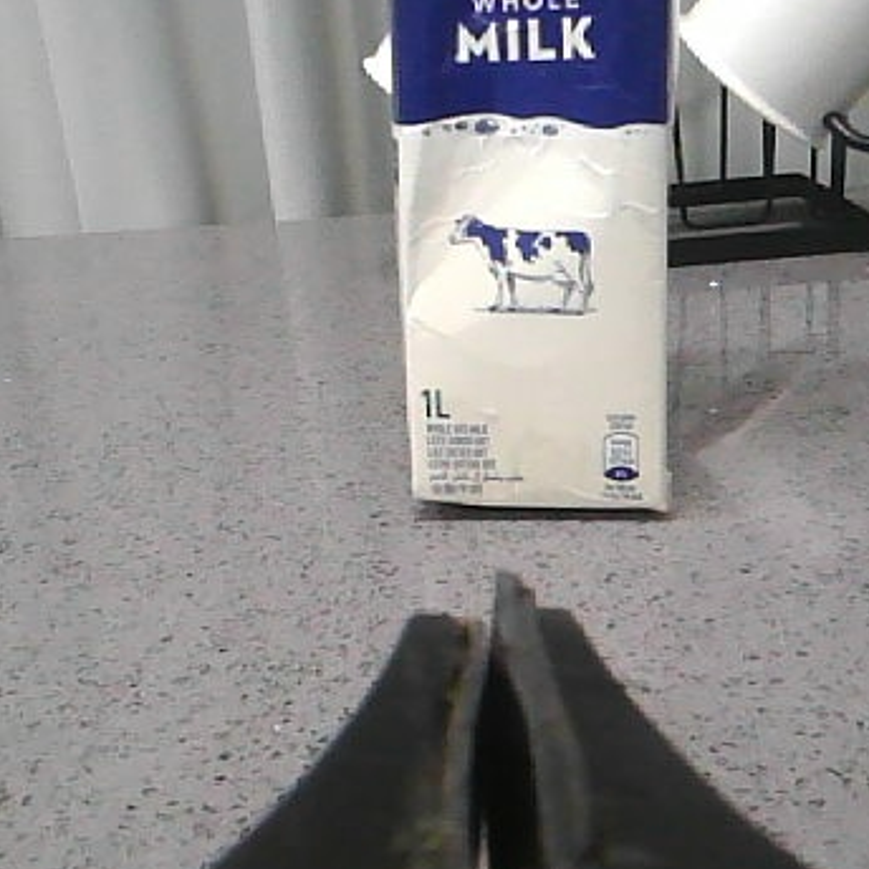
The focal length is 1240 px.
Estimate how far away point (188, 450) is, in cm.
43.2
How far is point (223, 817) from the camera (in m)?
0.249
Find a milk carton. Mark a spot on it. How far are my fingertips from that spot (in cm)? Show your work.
Where the fingertips would meet: at (479, 765), depth ≈ 11.6 cm
Milk carton: at (534, 188), depth ≈ 32.4 cm
Ahead = object depth − fingertip depth = 32.4 − 11.6 = 20.8 cm
Right of the fingertips ≈ 1.4 cm
Down from the fingertips ≈ -9.1 cm
Distance = √(ahead² + right² + down²) = √(20.8² + 1.4² + (-9.1)²) = 22.7 cm
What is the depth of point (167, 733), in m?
0.276
